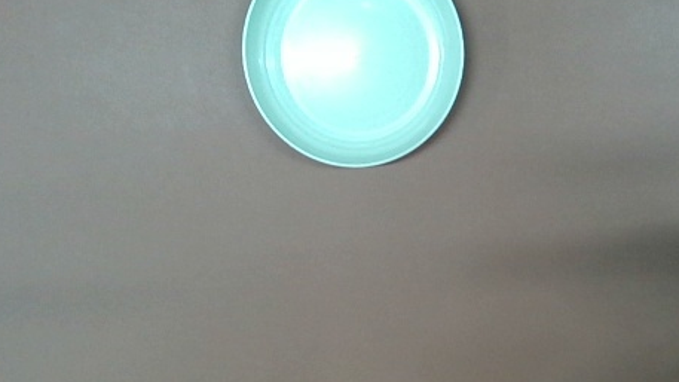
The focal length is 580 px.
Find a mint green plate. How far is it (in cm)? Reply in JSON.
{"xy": [354, 45], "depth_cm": 53.2}
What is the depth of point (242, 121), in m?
0.557
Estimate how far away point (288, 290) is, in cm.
59.9
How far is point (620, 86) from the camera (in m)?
0.542
